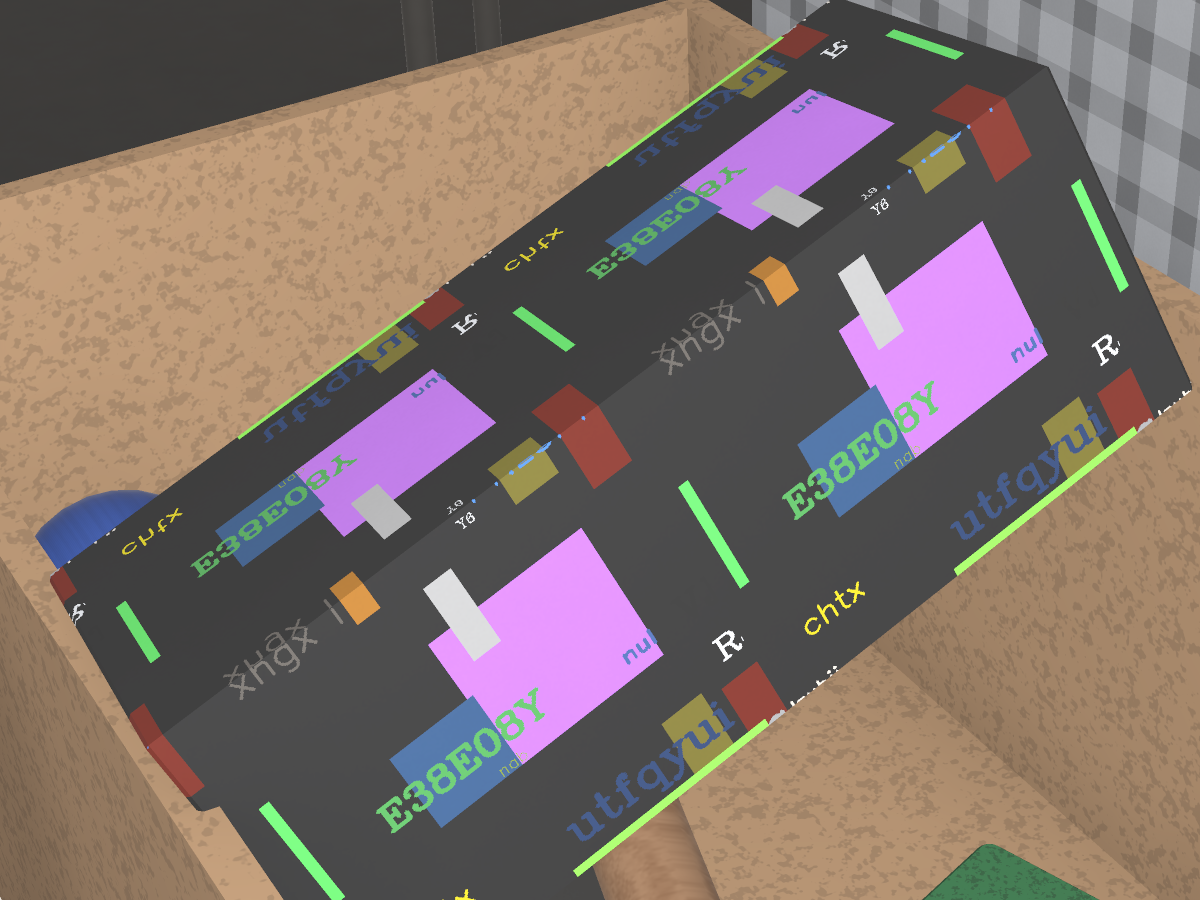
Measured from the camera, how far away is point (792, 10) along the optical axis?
1.05 metres

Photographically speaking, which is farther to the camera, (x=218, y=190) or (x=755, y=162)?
(x=218, y=190)

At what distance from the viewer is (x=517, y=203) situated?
679 millimetres

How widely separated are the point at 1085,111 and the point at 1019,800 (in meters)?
0.35

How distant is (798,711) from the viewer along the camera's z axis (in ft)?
2.22

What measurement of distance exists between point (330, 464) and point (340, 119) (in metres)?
0.22

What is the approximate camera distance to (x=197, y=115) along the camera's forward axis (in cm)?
273.9

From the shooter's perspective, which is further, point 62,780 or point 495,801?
point 62,780

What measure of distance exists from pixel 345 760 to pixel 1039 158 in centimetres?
16.4

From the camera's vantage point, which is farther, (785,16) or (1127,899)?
(785,16)

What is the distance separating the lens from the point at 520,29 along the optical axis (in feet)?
9.52

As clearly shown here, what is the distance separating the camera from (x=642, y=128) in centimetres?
69.0

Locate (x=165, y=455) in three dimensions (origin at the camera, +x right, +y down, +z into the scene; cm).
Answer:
(-12.0, 0.2, 65.8)

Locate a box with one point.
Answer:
(636,473)

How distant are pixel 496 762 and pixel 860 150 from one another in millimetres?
129

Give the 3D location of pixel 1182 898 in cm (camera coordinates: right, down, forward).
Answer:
(14.7, 11.3, 60.1)

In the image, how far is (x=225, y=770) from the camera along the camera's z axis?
15.92 inches

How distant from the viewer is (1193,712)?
572 millimetres
